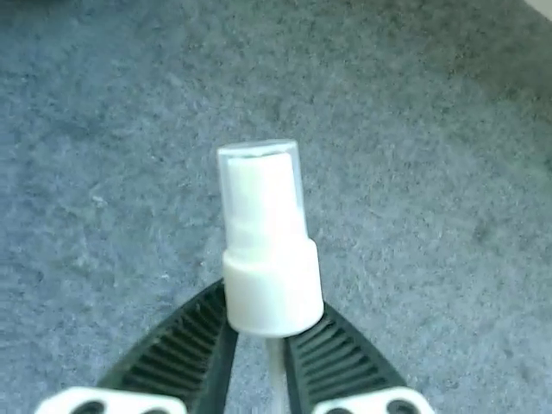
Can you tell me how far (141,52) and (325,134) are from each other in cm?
15.5

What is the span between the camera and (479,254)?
1.129 feet

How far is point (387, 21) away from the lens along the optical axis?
1.108 ft

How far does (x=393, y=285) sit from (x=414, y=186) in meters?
0.086

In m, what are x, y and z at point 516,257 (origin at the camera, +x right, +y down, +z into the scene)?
(0.207, 0.045, 0.352)

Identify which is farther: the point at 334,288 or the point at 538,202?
the point at 538,202

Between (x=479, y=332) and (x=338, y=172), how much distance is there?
7.35 inches

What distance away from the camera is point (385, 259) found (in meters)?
0.326

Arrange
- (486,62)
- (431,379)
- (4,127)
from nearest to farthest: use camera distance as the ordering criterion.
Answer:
1. (4,127)
2. (431,379)
3. (486,62)

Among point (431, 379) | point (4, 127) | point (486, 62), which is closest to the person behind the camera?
point (4, 127)

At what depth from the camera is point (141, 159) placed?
29.0cm

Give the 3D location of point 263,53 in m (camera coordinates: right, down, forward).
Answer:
(-0.018, -0.124, 0.314)

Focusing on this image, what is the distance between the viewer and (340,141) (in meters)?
0.323

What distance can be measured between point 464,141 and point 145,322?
11.98 inches

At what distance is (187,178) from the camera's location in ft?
0.971

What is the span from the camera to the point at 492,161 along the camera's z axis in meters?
0.352

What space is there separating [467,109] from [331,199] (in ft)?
0.500

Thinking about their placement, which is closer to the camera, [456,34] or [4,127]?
[4,127]

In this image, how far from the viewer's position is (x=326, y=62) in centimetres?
32.4

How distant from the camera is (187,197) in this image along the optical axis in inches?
11.62

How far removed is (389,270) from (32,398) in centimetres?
27.9

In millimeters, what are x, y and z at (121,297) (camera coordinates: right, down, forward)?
(-119, 65, 281)

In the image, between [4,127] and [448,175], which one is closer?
[4,127]
